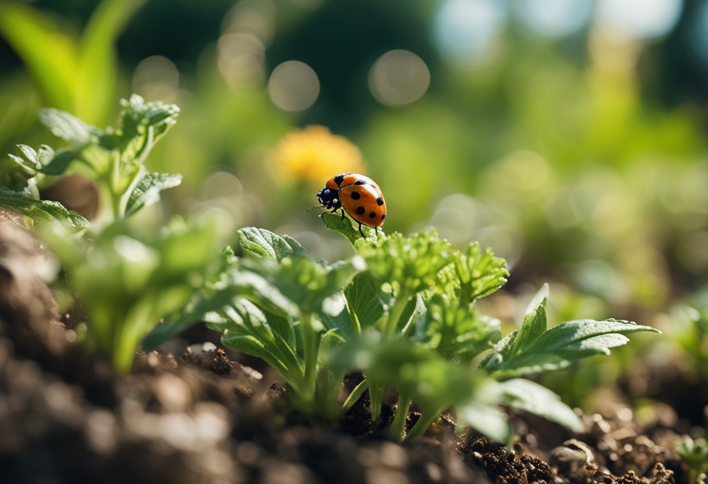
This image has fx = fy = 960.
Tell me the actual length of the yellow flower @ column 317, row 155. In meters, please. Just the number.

0.014

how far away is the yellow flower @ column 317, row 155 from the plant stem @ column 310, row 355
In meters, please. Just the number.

0.080

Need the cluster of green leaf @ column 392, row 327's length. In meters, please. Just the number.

0.035

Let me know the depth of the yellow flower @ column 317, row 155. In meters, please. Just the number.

0.152

